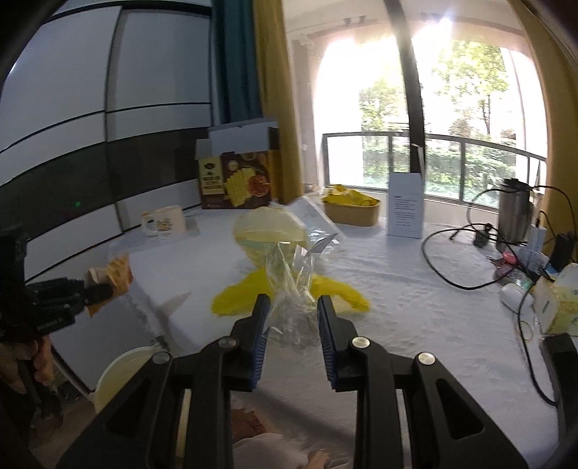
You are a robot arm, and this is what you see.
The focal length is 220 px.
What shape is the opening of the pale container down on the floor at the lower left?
Rounded, like an oval

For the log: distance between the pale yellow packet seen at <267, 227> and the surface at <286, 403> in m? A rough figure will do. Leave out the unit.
0.20

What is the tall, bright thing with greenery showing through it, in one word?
Window

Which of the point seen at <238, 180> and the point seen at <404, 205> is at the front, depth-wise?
point seen at <404, 205>

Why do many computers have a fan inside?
The fan moves air over the hot parts to keep them from overheating.

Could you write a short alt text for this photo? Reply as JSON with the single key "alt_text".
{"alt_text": "A robot's view of a white table with clear plastic, yellow items, boxes and black cables, in front of a bright window."}

